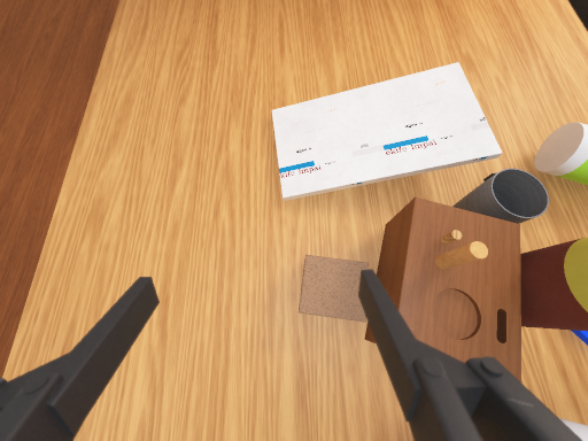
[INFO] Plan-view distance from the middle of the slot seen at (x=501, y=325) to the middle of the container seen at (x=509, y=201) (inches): 4.7 in
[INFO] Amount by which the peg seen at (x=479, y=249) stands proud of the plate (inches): 1.7 in
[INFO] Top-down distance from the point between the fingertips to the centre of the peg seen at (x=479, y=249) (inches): 5.4 in
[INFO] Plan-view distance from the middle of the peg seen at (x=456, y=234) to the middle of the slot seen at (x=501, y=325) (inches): 2.8 in
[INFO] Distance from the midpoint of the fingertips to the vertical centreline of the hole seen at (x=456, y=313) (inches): 5.5 in
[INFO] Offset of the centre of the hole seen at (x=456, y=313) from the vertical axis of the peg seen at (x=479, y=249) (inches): 1.5 in
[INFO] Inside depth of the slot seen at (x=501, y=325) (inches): 0.4 in
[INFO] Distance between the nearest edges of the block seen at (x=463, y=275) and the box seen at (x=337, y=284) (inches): 0.4 in
